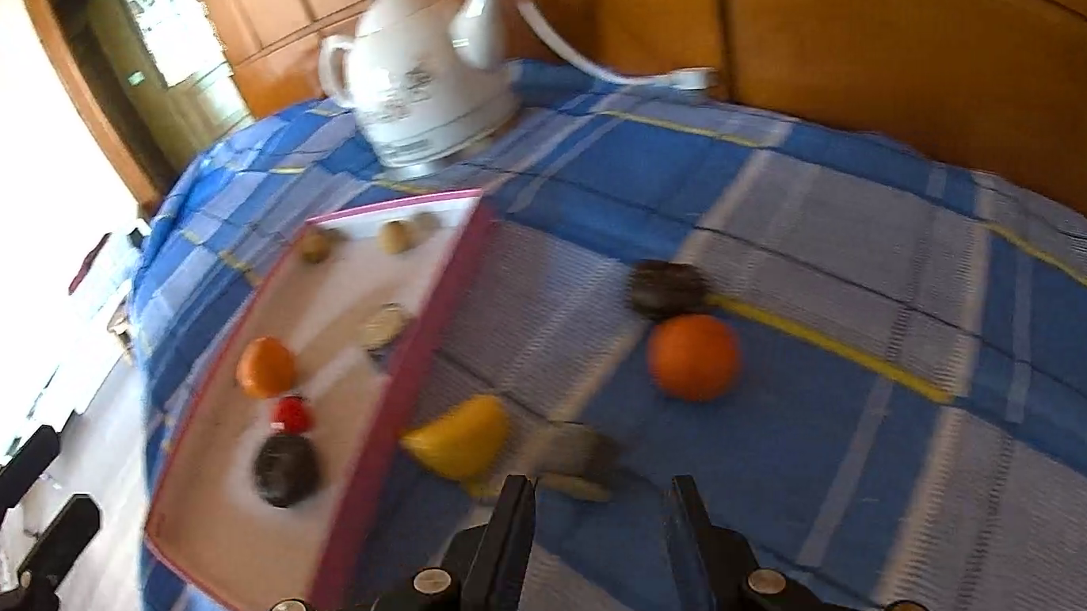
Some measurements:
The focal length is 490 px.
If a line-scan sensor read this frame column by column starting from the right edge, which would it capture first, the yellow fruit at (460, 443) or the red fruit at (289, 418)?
The yellow fruit.
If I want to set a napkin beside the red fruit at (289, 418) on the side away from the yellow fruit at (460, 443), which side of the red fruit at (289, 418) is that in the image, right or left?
Left.
